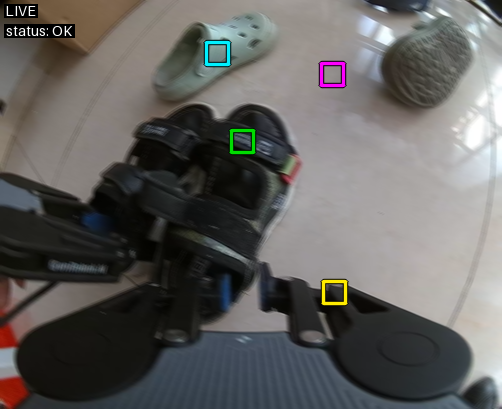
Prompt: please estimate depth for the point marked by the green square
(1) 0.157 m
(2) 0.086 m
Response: 1

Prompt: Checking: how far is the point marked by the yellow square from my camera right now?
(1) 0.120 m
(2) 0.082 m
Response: 2

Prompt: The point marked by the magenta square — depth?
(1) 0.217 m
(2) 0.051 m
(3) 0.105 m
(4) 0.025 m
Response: 1

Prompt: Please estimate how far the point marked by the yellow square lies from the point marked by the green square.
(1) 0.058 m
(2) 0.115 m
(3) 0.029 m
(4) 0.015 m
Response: 2

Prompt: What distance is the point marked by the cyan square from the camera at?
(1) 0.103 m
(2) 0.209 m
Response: 2

